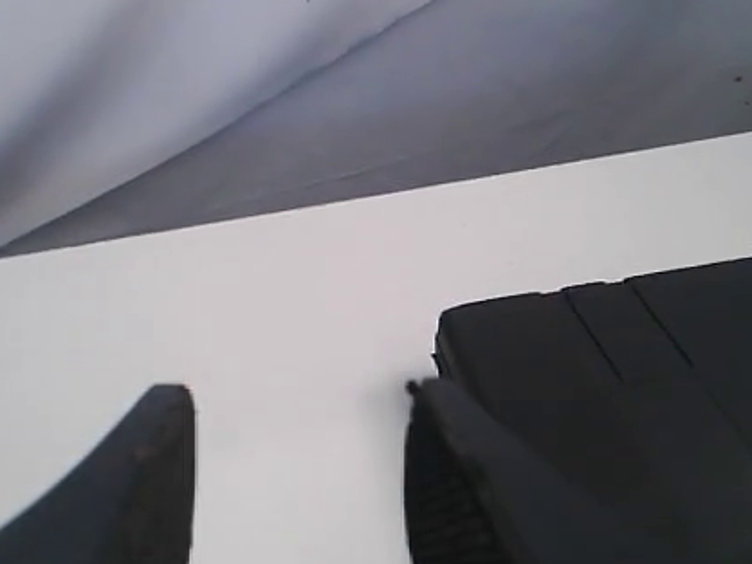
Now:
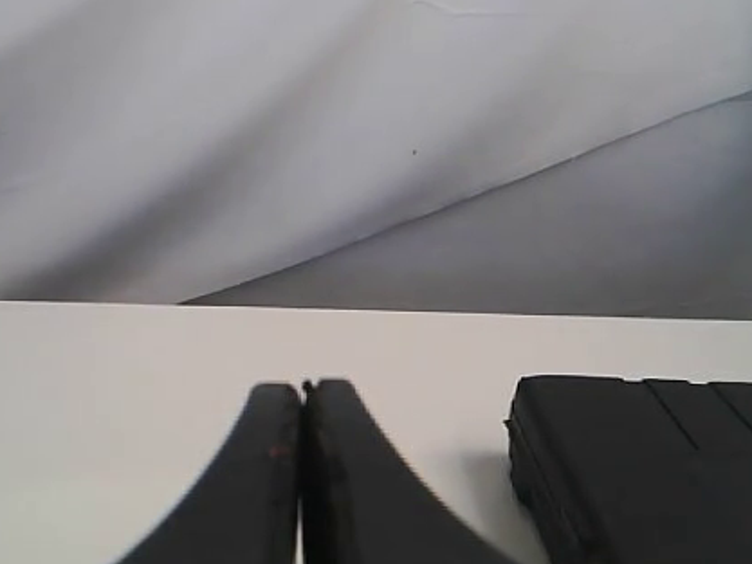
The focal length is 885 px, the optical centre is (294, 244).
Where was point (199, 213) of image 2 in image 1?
[90, 107]
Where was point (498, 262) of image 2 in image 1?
[413, 95]
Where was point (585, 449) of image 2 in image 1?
[510, 400]
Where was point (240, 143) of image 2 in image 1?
[117, 25]
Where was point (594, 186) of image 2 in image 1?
out of view
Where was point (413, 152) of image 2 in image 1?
out of view
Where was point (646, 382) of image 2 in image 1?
[564, 292]
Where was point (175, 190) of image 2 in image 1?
[58, 88]
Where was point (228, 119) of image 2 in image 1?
[97, 2]
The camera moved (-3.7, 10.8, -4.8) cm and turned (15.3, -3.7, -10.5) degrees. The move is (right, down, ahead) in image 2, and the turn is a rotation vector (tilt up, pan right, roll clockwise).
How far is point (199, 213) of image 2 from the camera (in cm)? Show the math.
Match in image 1: (90, 107)
Lens distortion: small
Corrected for the turn = (90, 107) rotated by (-15.3, 3.7, 10.5) degrees = (157, 315)
Shift in y = 315 - 213 = 102 px
Pixels from centre = 315 - 244 = 71 px
Depth = (focal length × move down - pixels from centre × move ahead) / shift = (885 × 10.8 - 71 × (-4.8)) / 102 = (9558 - (-340.8)) / 102 = 9898.8 / 102 = 97.0 cm
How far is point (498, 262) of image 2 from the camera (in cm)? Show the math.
Match in image 1: (413, 95)
Lens distortion: small
Corrected for the turn = (413, 95) rotated by (-15.3, 3.7, 10.5) degrees = (475, 361)
Shift in y = 361 - 262 = 99 px
Pixels from centre = 361 - 244 = 117 px
Depth = (focal length × move down - pixels from centre × move ahead) / shift = (885 × 10.8 - 117 × (-4.8)) / 99 = (9558 - (-561.6)) / 99 = 10119.6 / 99 = 102.2 cm
